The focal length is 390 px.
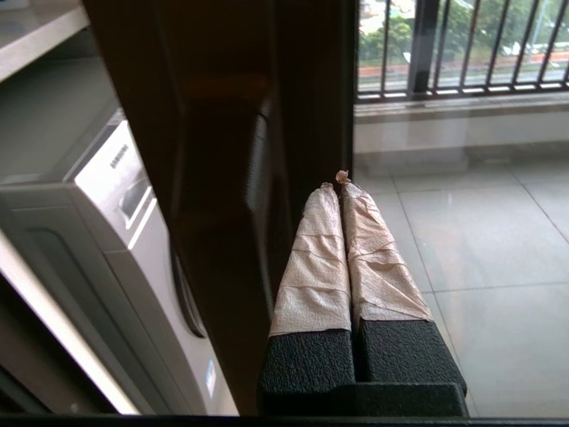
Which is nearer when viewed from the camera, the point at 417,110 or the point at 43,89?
the point at 43,89

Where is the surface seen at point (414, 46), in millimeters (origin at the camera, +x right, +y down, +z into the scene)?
(559, -715, 1624)

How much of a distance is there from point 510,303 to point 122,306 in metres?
1.225

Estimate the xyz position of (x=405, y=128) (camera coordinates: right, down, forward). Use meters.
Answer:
(0.537, -0.374, 1.685)

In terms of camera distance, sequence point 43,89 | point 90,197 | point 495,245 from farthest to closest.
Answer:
1. point 495,245
2. point 43,89
3. point 90,197

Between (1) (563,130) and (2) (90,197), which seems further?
(1) (563,130)

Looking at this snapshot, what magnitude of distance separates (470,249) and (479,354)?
429mm

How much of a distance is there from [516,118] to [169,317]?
1657 millimetres

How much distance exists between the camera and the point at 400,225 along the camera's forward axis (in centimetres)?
157.5

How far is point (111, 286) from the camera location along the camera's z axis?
62.1cm

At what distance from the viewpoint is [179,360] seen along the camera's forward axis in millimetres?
767

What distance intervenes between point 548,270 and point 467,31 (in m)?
0.999

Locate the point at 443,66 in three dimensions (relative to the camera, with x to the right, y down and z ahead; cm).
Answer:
(70.0, -64.4, 165.6)

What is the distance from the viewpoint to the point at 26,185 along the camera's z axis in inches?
20.10

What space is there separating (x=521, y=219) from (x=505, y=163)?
361 mm

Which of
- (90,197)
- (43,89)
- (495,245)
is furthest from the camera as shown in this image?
(495,245)

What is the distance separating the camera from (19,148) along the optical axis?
589 millimetres

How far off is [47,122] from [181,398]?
0.643 metres

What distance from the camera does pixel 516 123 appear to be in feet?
5.391

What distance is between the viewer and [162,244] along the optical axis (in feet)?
2.173

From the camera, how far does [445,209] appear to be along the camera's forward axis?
63.65 inches

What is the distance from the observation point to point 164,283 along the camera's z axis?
664 millimetres

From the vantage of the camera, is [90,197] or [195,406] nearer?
[90,197]
